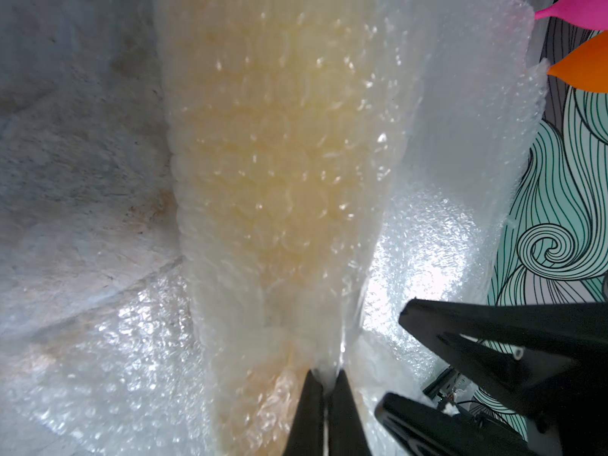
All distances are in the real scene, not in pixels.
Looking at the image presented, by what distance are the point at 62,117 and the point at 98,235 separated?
4.6 centimetres

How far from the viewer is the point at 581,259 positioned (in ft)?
1.647

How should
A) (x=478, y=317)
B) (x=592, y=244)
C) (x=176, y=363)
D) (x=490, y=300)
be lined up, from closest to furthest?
(x=478, y=317) < (x=176, y=363) < (x=592, y=244) < (x=490, y=300)

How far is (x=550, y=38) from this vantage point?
49.8cm

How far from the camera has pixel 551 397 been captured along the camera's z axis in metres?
0.105

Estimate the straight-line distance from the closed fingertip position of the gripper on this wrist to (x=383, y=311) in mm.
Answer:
200

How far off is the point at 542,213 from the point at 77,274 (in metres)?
0.775

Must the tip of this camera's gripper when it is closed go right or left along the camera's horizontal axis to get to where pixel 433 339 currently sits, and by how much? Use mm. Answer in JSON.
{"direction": "right", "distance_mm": 58}

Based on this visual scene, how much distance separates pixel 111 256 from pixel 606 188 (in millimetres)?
784

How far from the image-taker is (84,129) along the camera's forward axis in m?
0.114

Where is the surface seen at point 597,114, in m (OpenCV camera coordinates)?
(0.591, -0.214, 0.472)

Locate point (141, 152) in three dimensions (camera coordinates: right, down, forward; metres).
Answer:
(-0.075, -0.033, 0.126)

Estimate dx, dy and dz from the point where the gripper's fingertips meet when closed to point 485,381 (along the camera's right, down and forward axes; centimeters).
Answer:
(8.4, 2.1, 2.7)

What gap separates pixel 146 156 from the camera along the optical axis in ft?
0.418

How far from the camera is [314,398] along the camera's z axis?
7.7 centimetres

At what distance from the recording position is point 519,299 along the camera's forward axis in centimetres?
58.8

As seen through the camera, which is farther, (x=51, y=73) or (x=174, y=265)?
(x=174, y=265)

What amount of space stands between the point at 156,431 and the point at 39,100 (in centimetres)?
16.4

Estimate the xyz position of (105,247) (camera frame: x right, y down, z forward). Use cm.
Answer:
(-9.1, 0.9, 12.5)

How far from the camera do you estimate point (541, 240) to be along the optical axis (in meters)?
0.550

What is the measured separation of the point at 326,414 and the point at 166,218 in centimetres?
11.4

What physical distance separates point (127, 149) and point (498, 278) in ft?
2.557

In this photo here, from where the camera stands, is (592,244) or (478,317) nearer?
(478,317)

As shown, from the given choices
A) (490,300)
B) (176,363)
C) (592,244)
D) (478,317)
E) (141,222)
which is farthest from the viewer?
(490,300)

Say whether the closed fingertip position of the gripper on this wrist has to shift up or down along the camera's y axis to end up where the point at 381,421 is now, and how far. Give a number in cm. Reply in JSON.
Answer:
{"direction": "down", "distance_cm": 2.4}

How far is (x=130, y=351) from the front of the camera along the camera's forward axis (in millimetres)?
138
